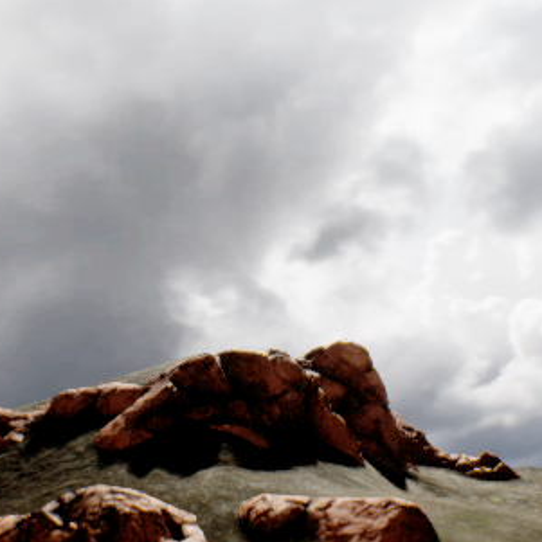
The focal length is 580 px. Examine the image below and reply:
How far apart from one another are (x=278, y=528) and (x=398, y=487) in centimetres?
1254

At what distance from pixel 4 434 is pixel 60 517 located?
11.9 meters

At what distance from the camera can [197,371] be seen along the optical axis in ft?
84.1

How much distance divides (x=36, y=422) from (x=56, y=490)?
7.28 metres

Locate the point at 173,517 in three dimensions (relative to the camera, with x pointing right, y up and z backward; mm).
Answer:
(-2797, -6989, -16481)

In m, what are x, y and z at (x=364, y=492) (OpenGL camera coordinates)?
(3.02, -7.51, -20.12)

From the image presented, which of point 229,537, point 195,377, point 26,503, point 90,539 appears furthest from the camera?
point 195,377

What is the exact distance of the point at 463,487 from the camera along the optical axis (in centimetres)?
3119

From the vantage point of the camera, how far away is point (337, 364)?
121 ft

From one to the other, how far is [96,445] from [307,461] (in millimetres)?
8234

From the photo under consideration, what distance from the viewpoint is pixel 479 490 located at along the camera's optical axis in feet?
99.5

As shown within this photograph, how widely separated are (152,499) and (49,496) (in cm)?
558

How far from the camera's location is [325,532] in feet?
50.6

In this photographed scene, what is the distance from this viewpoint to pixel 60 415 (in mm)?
26177

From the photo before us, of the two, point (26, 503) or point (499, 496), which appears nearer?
point (26, 503)

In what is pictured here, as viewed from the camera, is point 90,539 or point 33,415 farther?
point 33,415

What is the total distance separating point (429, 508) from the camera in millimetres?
18584

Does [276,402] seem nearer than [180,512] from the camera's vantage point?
No

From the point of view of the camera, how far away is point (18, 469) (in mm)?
22487

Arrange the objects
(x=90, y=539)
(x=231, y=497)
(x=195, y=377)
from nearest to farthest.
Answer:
(x=90, y=539), (x=231, y=497), (x=195, y=377)

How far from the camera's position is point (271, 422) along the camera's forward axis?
973 inches

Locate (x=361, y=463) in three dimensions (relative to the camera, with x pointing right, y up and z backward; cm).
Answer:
(389, -876, -2683)

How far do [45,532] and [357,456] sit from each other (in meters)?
15.4
